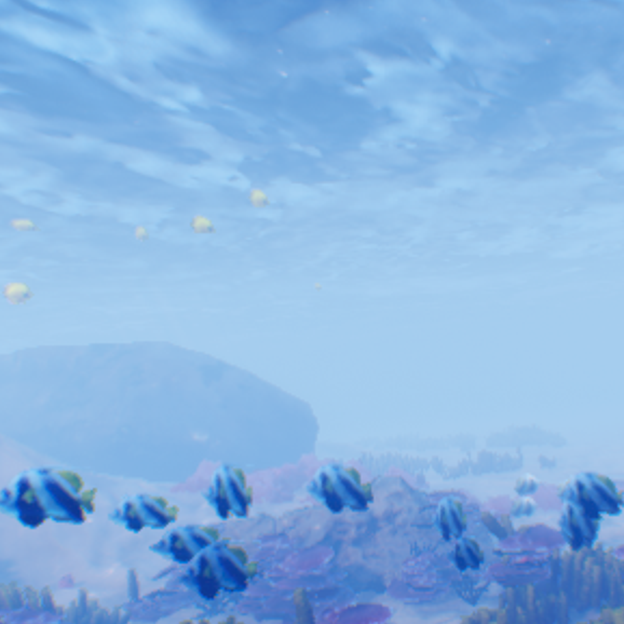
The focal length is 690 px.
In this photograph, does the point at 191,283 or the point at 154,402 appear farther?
the point at 191,283

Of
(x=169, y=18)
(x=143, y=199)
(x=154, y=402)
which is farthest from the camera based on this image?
(x=143, y=199)

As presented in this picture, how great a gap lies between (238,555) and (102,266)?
3974 centimetres

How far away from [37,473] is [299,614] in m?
3.80

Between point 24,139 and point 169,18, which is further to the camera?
point 24,139

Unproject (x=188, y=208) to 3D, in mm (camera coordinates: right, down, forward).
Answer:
(-5446, -4823, 32935)

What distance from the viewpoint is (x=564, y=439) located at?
3627 cm

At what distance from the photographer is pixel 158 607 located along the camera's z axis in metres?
12.6

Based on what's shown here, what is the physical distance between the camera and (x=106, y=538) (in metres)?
16.9

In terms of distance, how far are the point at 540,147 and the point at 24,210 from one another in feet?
73.0

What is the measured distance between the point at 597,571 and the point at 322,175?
73.4ft

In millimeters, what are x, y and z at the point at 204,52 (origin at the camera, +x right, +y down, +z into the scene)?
(-2704, -6835, 18655)

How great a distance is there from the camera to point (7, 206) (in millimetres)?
31125

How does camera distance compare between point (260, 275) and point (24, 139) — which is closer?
point (24, 139)

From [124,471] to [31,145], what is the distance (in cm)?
1207

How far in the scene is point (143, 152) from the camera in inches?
1007

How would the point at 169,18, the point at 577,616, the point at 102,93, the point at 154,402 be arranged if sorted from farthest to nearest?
1. the point at 154,402
2. the point at 102,93
3. the point at 169,18
4. the point at 577,616

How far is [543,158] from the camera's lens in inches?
1119

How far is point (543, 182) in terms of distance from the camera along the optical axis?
3186 centimetres

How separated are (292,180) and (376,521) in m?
19.2

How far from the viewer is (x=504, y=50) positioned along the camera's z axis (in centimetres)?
1899

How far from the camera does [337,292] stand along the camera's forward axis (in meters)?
61.9

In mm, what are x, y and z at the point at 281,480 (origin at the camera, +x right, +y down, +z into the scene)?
(-720, 4742, 19799)
